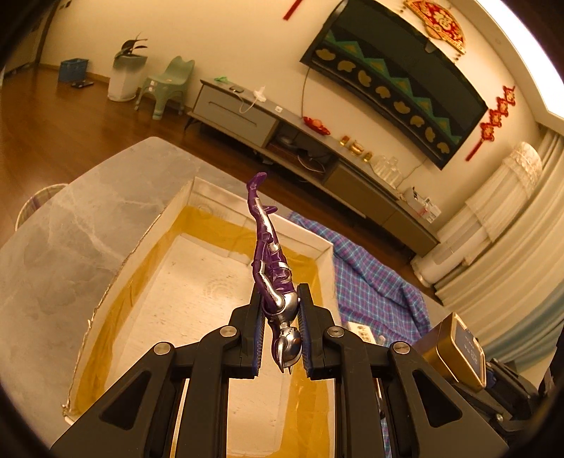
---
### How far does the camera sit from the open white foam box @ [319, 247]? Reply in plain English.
Roughly 31.0 cm.

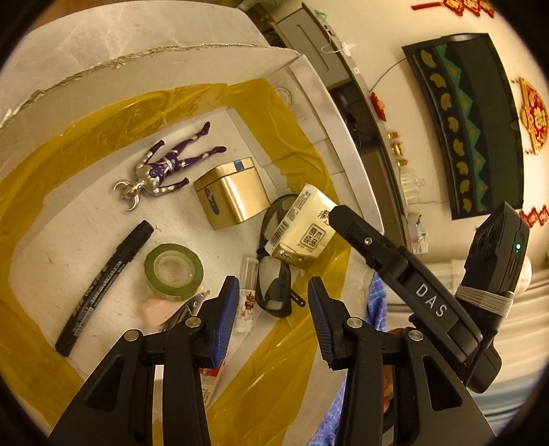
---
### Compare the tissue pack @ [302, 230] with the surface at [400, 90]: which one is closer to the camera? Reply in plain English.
The tissue pack @ [302, 230] is closer.

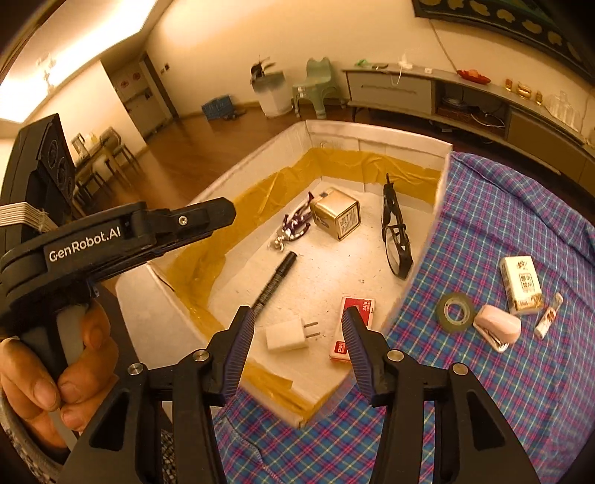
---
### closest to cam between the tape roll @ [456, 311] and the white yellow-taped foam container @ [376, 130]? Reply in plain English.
I'd say the tape roll.

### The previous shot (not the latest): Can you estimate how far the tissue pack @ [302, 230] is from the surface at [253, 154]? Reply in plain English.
It comes to 11.6 cm.

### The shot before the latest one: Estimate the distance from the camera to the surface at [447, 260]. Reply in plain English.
Roughly 160.6 cm from the viewpoint.

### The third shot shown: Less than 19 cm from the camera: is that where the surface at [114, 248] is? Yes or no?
yes

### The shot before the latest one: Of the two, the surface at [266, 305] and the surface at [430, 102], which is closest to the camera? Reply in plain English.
Closer: the surface at [266, 305]

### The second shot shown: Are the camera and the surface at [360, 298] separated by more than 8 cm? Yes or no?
yes

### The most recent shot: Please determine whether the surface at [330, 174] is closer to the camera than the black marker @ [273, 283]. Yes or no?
no

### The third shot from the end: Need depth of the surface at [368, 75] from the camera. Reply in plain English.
Looks like 113.0 cm.

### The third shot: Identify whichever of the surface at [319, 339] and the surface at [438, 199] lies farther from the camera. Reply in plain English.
The surface at [319, 339], I'd say.

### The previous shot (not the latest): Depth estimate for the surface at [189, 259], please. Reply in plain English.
Close to 16.0 cm.

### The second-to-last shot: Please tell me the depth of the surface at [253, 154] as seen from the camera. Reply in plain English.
The surface at [253, 154] sits about 24.7 cm away.

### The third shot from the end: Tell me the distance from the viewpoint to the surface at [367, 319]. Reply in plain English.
About 41.4 cm.

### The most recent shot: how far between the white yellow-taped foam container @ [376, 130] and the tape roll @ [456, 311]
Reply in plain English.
It comes to 24.3 cm.

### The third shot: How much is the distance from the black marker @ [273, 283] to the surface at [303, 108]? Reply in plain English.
Roughly 219.1 cm.

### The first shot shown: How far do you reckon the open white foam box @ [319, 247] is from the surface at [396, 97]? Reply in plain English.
Around 153.9 cm, point to point.

